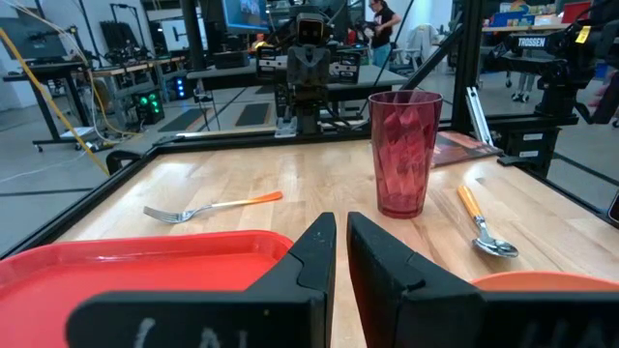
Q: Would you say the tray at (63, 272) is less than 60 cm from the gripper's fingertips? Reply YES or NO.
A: YES
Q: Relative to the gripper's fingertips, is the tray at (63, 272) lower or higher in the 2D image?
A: Lower
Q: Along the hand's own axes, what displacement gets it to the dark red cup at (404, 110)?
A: Right: 9.8 cm, up: 0.3 cm, forward: 27.6 cm
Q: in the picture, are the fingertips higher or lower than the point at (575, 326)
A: Higher
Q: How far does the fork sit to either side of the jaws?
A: Left: 22.2 cm
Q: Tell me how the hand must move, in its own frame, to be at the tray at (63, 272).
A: Left: 31.3 cm, down: 18.2 cm, forward: 21.7 cm
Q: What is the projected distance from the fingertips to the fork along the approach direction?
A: 32.4 cm
